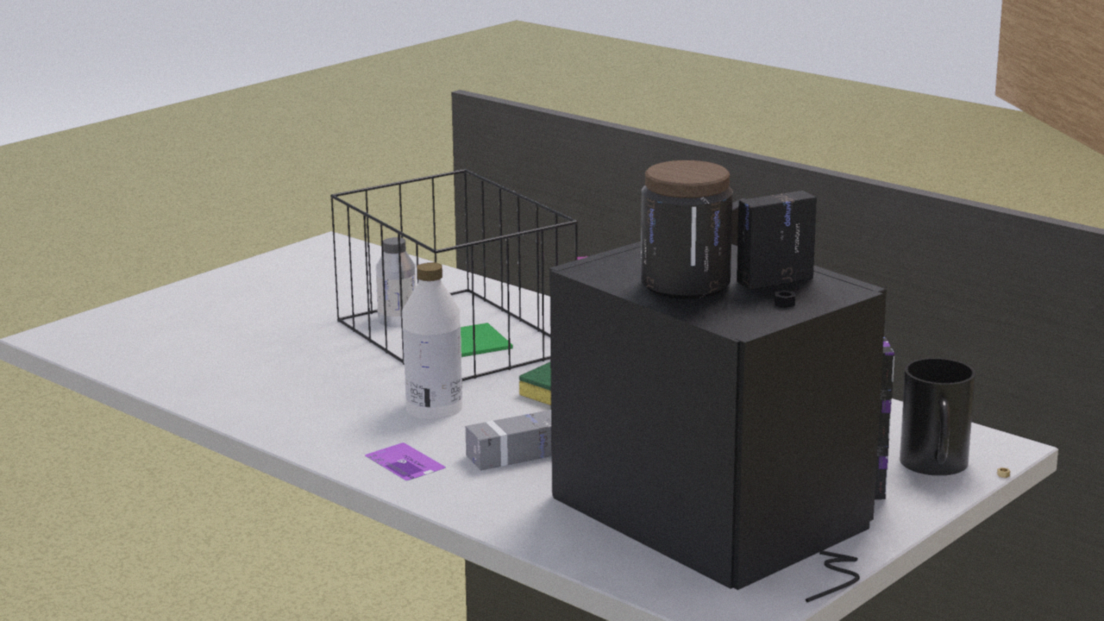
Does the gap between the lens and the spot at pixel (172, 533) exceed 200 cm?
Yes
Range to the mug located at (937, 416)?
206 cm
I want to know how far the bottle located at (432, 348) is from the camera.
220 cm
Does the spot at pixel (606, 314) or the spot at pixel (965, 586) sit farther from the camera?
The spot at pixel (965, 586)
